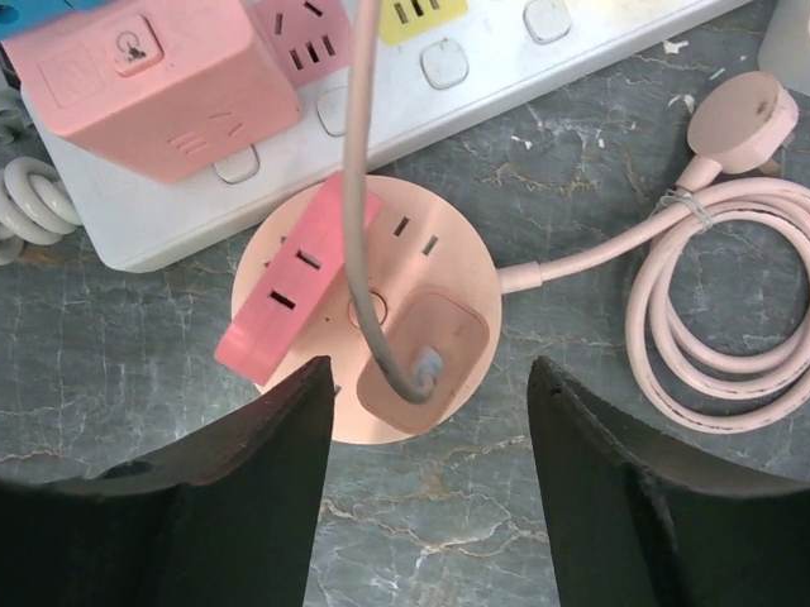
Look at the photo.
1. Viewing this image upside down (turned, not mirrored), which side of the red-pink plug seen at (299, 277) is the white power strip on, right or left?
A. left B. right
A. left
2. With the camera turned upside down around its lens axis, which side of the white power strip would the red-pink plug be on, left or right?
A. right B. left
A. right
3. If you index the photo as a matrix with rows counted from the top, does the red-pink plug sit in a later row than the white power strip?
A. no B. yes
B. yes
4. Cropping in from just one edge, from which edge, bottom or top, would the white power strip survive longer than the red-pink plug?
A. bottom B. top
A. bottom
